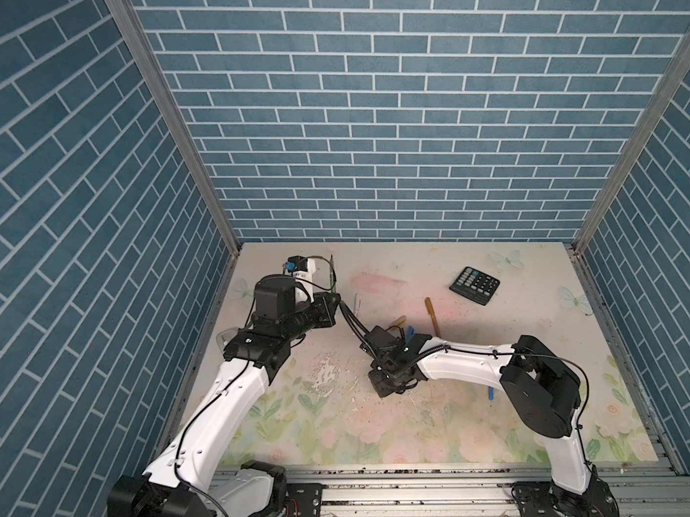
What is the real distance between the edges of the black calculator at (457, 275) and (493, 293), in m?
0.121
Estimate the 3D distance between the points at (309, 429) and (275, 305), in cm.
41.5
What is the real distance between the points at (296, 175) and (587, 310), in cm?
95.3
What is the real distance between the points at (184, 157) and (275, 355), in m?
0.723
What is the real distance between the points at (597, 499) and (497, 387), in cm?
42.8
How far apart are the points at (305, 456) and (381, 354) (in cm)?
31.9
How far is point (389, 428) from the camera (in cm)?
85.3
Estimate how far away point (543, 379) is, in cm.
55.5
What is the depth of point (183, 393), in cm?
95.8
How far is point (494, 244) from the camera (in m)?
1.271
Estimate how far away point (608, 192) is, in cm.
108.6
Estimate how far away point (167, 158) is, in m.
0.917
